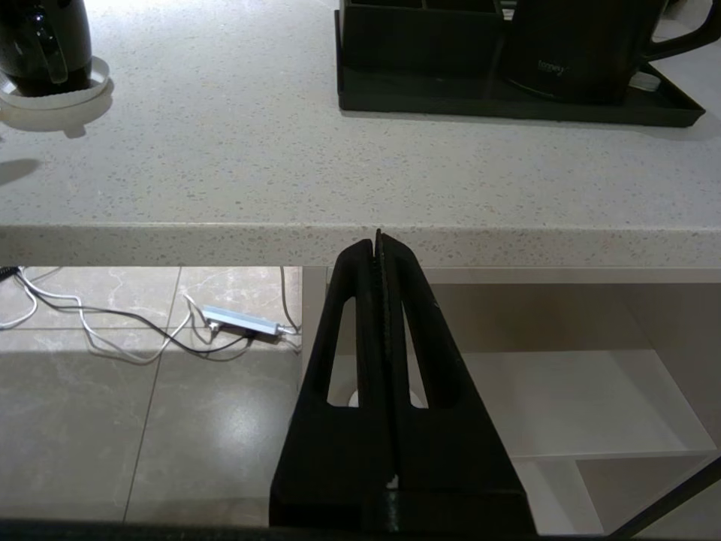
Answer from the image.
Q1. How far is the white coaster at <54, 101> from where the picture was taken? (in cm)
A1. 39 centimeters.

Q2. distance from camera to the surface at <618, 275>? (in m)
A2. 0.36 meters.

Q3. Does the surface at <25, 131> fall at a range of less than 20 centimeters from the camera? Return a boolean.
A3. False

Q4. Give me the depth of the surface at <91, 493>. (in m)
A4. 1.00 meters.

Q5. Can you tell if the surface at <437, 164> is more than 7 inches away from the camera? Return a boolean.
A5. True

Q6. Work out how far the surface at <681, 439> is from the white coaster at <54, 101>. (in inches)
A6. 31 inches.

